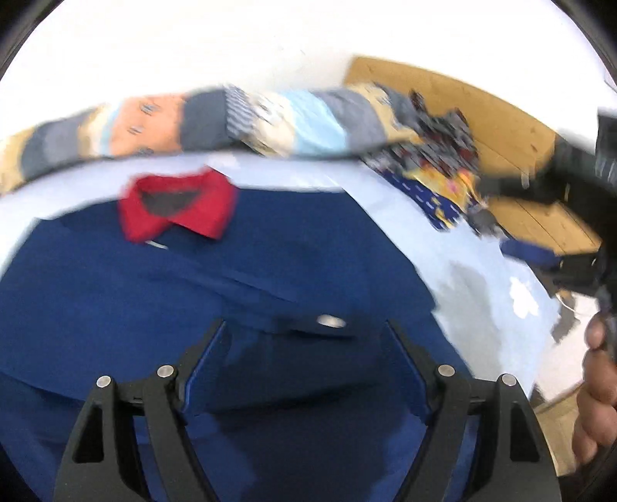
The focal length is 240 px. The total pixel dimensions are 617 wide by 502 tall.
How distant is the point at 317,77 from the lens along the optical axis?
0.950 meters

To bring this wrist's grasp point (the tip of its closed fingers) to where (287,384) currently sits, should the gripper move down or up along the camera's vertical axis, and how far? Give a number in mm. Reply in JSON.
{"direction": "down", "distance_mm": 62}

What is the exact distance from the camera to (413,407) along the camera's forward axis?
6.6 centimetres

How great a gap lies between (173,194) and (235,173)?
148 millimetres

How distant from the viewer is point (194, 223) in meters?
0.261

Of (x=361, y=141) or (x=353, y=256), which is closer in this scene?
(x=353, y=256)

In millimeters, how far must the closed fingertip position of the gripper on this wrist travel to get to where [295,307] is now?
90

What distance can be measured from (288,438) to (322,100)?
2.414 feet

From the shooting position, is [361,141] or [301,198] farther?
[361,141]

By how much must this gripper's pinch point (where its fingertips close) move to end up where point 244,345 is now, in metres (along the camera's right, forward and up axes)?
(-0.050, 0.048, -0.034)

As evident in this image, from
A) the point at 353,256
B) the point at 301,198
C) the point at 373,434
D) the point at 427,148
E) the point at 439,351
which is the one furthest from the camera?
the point at 427,148

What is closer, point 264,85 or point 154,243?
point 154,243

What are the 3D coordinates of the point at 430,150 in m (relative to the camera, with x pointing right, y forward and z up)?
(0.330, 0.528, 0.289)

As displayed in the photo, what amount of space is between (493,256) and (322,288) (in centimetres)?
47.4

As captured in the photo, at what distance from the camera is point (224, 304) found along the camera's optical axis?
198 mm

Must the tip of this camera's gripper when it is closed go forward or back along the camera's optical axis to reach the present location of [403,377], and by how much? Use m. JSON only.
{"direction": "back", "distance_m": 0.053}

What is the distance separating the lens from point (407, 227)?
0.423 m

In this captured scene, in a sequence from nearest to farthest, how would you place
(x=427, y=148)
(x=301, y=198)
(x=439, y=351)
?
(x=439, y=351), (x=301, y=198), (x=427, y=148)

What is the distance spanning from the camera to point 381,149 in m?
0.612

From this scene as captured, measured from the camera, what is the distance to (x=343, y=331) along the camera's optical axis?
0.206 m

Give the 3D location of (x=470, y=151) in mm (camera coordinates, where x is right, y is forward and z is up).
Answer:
(510, 558, 335)

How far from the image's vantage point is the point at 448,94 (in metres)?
0.616

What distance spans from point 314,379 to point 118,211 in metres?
0.332

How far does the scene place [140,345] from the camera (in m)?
0.156

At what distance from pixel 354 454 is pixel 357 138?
62.7cm

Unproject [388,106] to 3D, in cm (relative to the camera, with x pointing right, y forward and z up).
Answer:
(22.8, 54.2, 42.9)

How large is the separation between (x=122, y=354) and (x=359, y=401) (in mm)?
208
